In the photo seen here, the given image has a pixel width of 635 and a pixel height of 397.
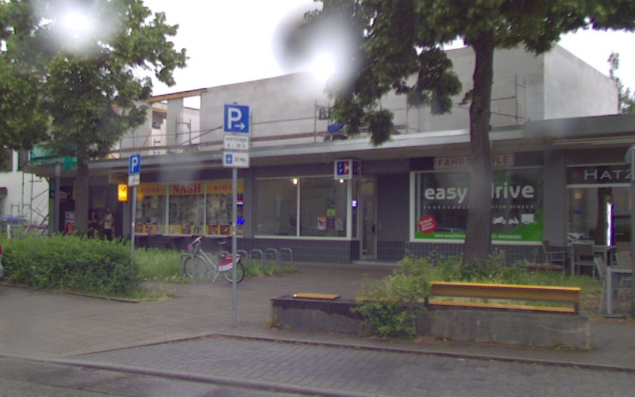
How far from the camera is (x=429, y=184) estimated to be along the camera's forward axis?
78.1 feet

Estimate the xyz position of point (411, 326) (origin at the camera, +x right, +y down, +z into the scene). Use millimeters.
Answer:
(1171, 1587, 9302)

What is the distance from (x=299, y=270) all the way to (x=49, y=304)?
30.9 ft

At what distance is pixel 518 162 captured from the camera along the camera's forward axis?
67.2 ft

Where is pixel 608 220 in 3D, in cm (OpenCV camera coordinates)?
(784, 61, 2082)

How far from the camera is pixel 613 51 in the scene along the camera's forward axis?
3751 centimetres

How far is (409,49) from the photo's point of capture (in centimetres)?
1456

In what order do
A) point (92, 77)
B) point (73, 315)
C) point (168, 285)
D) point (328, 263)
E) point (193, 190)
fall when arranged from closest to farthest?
point (73, 315), point (168, 285), point (92, 77), point (328, 263), point (193, 190)

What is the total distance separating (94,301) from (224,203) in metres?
13.5

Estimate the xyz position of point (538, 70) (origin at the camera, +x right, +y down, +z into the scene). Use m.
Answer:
(5.79, -3.31, 20.01)

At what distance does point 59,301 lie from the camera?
1305 centimetres

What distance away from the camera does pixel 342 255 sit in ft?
76.4

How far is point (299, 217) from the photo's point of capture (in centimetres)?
2435

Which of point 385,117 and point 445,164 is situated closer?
point 385,117

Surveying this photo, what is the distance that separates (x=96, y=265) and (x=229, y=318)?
457 cm

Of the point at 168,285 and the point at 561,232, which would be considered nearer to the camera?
the point at 168,285

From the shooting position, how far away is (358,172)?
2263 cm

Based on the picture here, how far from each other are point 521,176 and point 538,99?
18.0 feet

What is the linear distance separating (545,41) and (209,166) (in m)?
12.4

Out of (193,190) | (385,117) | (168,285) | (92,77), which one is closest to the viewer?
(168,285)

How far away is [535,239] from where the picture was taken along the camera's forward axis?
66.7 ft

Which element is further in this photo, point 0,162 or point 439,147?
point 0,162

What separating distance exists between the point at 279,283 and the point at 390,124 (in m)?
4.63
